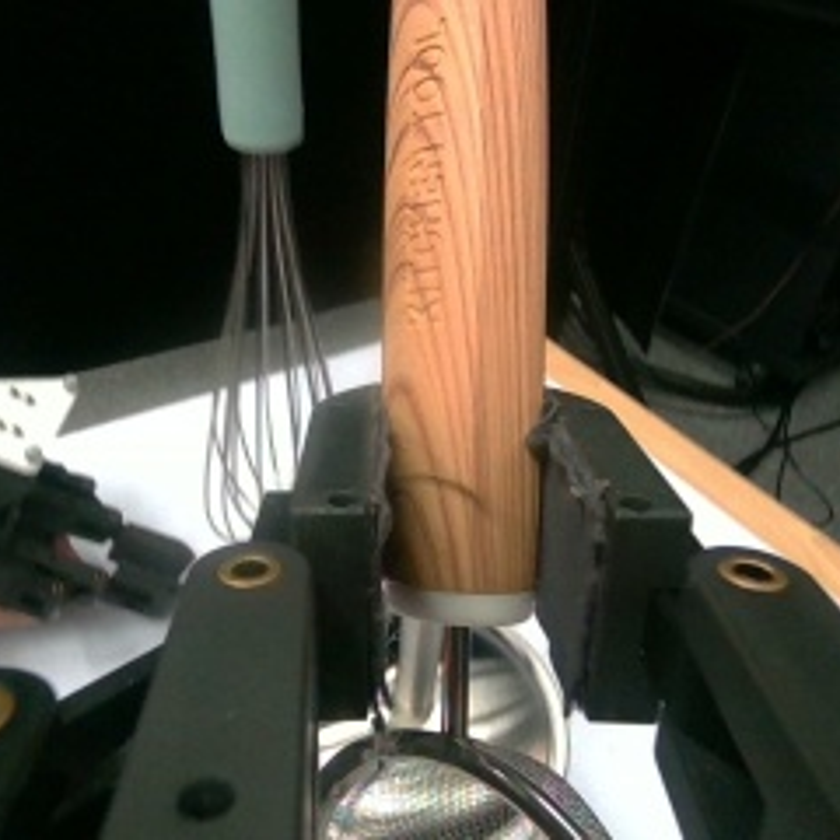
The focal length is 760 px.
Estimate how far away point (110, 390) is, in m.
1.419
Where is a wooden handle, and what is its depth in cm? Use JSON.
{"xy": [467, 61], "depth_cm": 9.3}
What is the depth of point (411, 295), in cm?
9.6
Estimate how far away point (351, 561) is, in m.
0.076
